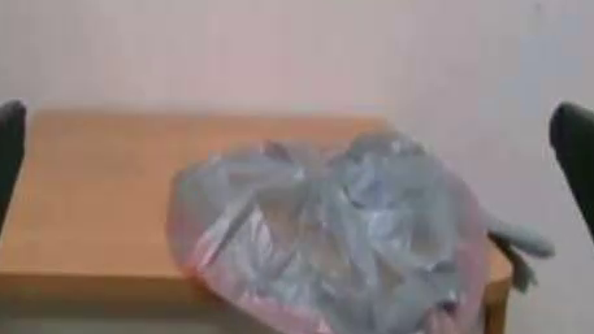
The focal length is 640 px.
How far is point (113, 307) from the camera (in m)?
0.413
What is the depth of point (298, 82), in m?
0.728
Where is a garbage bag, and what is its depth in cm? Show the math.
Pixel: (352, 248)
Opposite edges: (182, 268), (486, 239)
Size in pixels = √((486 − 182)² + (268 − 239)²) = 305 px
Actual size ≈ 20.7 cm
Distance from the camera = focal length × actual size / size in pixels = 640 × 20.7 / 305 = 43.4 cm
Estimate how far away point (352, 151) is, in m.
0.485
